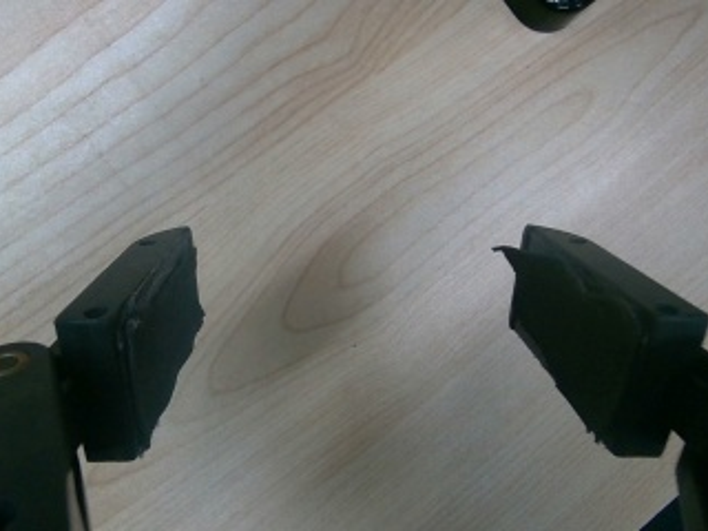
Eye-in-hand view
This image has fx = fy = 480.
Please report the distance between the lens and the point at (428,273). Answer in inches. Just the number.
6.2
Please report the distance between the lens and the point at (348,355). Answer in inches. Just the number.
6.0
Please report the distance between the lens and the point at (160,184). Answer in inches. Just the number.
5.7
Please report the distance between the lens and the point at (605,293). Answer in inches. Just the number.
3.2
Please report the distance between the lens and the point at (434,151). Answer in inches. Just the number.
6.2
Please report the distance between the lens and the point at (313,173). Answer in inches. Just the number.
6.0
